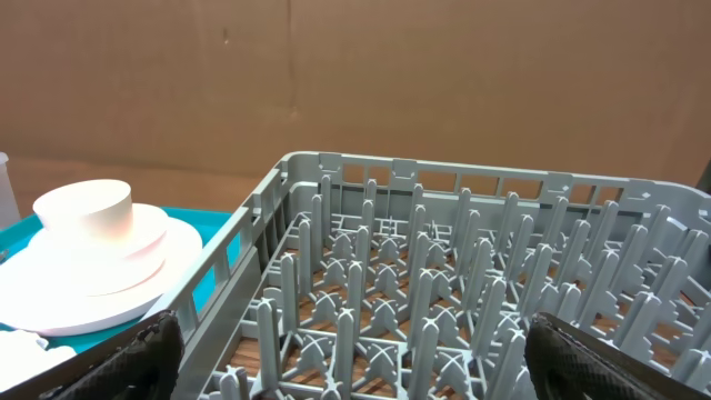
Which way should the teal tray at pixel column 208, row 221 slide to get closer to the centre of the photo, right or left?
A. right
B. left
A
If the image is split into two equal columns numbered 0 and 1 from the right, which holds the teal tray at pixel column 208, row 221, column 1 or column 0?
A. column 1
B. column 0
A
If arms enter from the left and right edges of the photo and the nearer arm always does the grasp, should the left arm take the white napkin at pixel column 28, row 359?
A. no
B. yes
B
